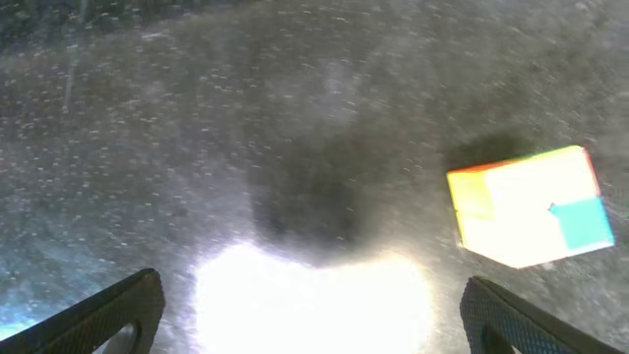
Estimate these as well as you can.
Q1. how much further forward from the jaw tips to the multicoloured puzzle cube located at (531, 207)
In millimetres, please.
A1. approx. 62 millimetres

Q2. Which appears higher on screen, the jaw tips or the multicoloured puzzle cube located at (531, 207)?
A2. the multicoloured puzzle cube located at (531, 207)

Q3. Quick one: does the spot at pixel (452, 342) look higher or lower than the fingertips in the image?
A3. lower

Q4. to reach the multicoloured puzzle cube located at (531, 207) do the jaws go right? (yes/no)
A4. yes

